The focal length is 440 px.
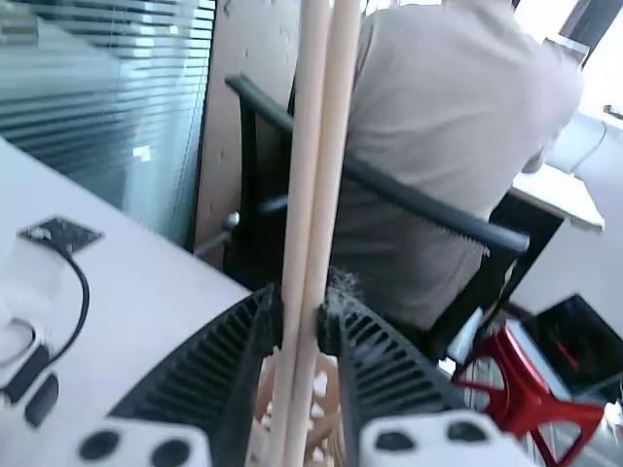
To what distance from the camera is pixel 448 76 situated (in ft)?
2.266

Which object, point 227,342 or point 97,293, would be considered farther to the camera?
point 97,293

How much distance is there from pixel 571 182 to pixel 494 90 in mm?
1401

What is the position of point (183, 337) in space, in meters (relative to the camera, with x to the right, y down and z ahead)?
(-0.144, 0.108, 0.462)

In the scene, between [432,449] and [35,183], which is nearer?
[432,449]

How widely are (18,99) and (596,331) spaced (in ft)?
4.832

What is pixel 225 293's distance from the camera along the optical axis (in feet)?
1.768

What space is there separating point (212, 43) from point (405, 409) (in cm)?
117.7

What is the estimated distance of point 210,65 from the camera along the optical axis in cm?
112.7

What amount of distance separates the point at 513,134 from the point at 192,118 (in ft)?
2.911

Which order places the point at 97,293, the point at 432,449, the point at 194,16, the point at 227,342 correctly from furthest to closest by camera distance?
the point at 194,16
the point at 97,293
the point at 227,342
the point at 432,449

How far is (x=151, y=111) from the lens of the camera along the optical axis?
111.0 cm

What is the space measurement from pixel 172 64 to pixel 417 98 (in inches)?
27.27

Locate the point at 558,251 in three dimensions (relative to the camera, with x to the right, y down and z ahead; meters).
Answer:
(1.098, 0.082, 2.038)

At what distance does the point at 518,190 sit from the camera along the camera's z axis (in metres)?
1.544

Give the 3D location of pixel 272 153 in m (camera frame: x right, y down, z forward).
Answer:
(-0.082, -0.136, 0.741)

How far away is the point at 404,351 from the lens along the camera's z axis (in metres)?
0.101

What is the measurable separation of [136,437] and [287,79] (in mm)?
1524

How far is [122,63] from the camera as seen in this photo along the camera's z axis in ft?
3.189

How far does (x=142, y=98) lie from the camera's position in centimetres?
106.7

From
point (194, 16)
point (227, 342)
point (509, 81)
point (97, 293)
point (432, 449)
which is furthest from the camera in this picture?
point (194, 16)

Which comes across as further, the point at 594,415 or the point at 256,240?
the point at 594,415

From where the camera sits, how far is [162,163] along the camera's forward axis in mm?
1219
